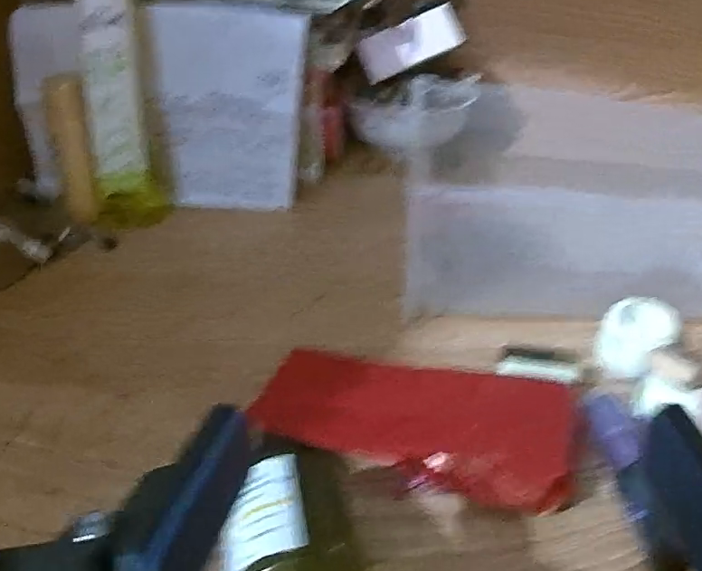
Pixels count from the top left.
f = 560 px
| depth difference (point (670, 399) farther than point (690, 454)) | 127 millimeters |
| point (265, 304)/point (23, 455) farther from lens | point (265, 304) |
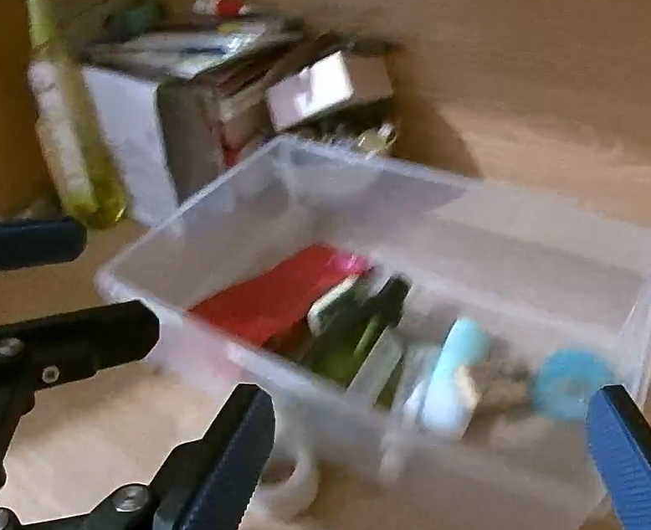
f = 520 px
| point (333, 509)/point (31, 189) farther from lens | point (31, 189) |
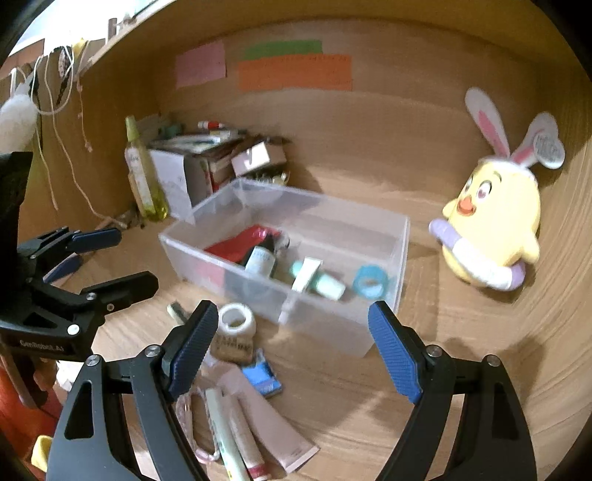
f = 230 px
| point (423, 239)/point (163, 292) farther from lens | point (423, 239) |
